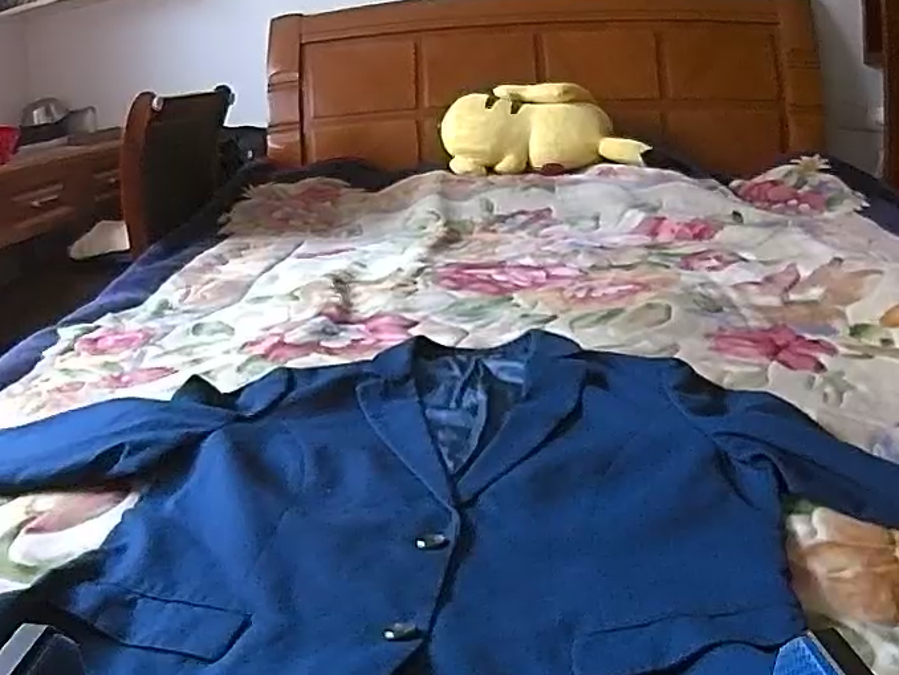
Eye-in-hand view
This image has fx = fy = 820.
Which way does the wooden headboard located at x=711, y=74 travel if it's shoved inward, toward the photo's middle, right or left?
Left.
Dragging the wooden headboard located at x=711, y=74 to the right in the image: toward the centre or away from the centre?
Away from the centre.
